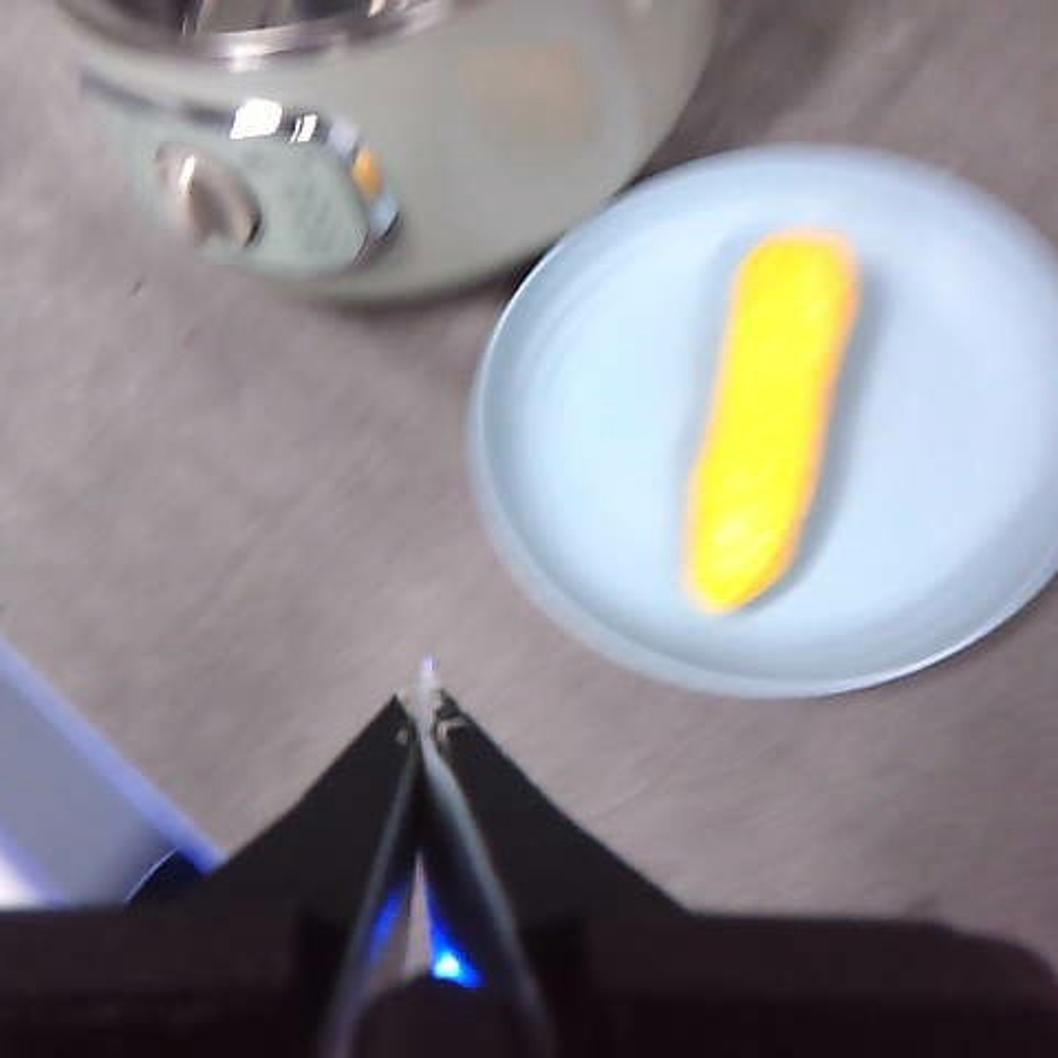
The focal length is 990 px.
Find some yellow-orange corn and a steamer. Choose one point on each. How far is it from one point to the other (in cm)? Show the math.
Yellow-orange corn: pixel (770, 415), depth ≈ 32.3 cm
Steamer: pixel (384, 133), depth ≈ 31.2 cm
Gap across the image ≈ 15.2 cm
Depth gap = 32.3 − 31.2 = 1.1 cm
Distance = √(gap across the image² + depth gap²) = √(15.2² + 1.1²) = 15.2 cm
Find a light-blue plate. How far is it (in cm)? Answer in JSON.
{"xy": [583, 397], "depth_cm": 37.4}
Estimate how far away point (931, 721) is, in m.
0.31
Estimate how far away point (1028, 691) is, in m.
0.31
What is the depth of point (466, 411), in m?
0.39
